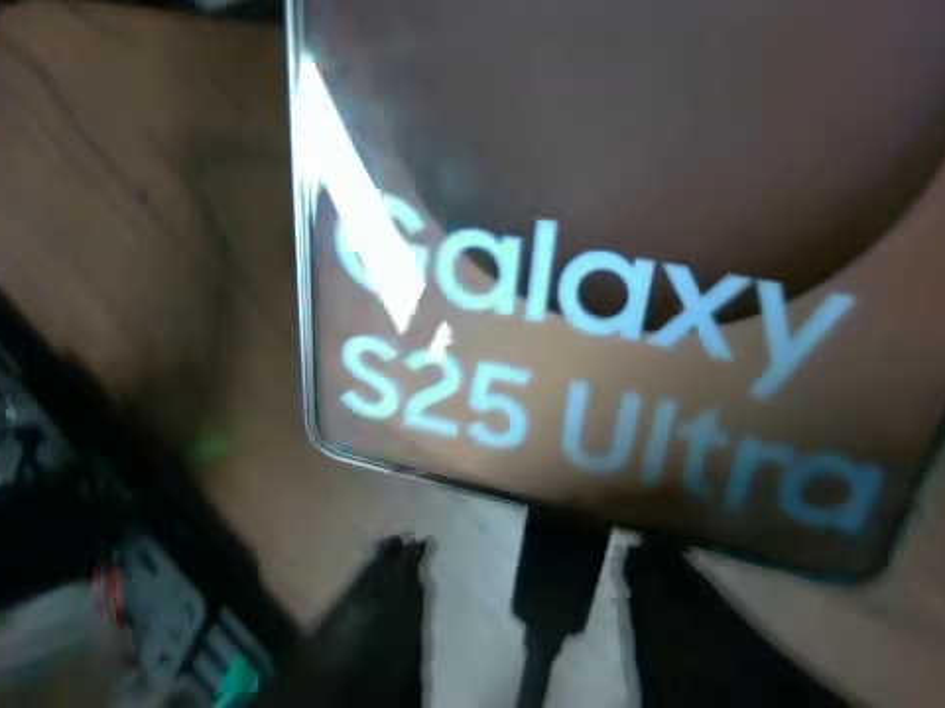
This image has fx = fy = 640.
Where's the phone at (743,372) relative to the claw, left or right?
To line up with the phone at (743,372), the gripper must shift right.
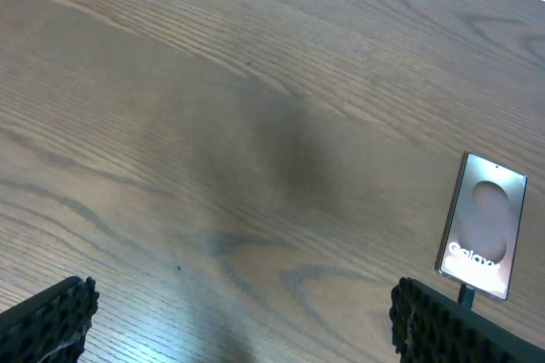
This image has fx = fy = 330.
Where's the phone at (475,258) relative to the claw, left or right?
To line up with the phone at (475,258), the gripper must shift right.
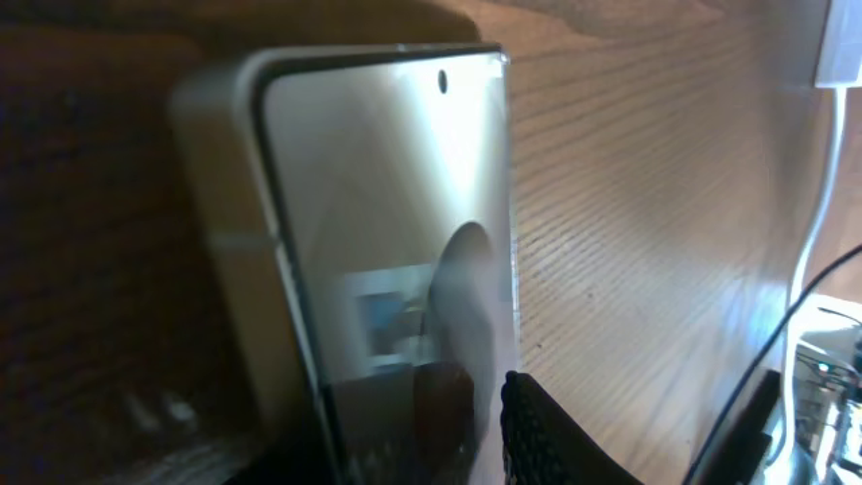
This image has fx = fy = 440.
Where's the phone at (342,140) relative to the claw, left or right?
To line up with the phone at (342,140), the gripper must shift left.
